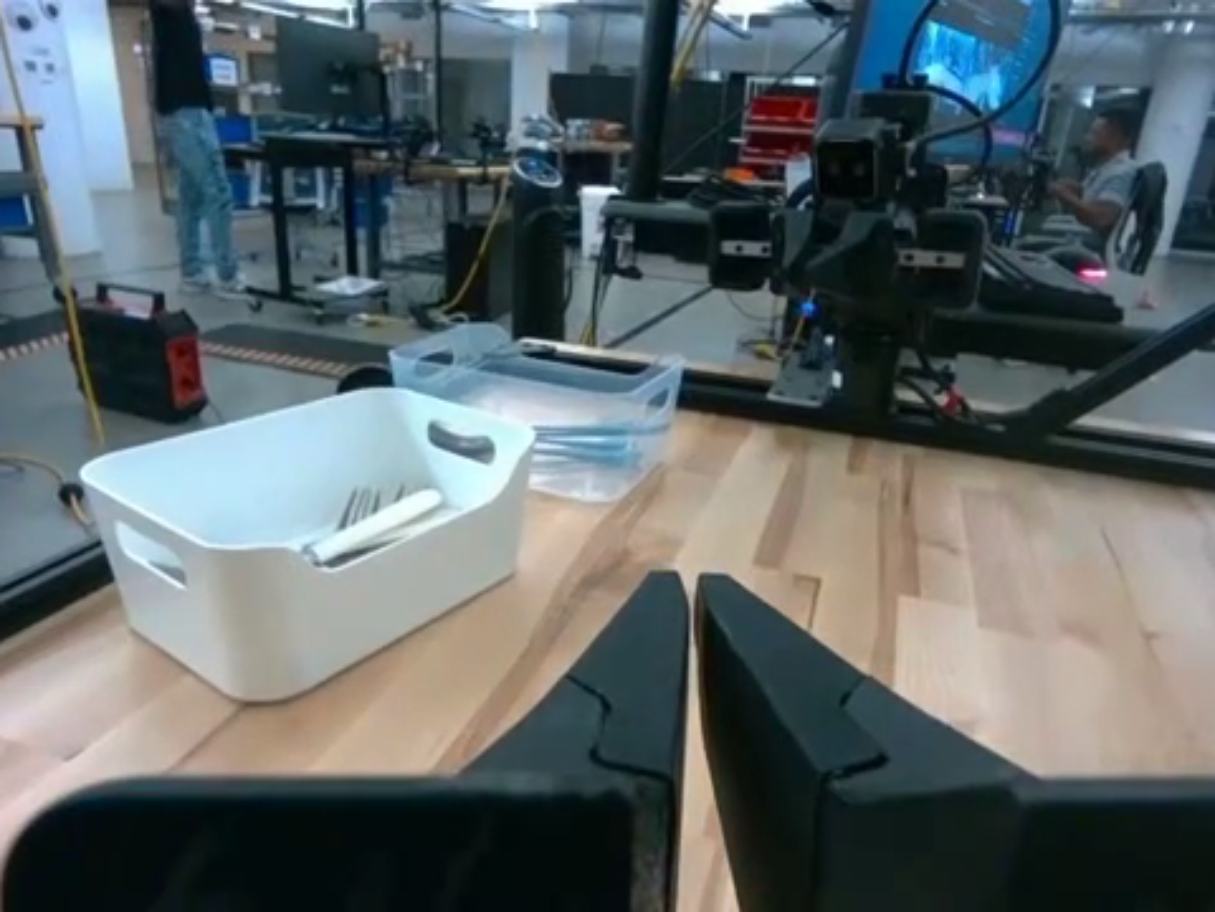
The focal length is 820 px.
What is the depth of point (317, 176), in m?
4.820
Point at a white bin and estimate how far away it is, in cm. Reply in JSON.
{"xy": [213, 497], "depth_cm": 43.8}
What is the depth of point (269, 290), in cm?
454.4
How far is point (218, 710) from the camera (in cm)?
34.8
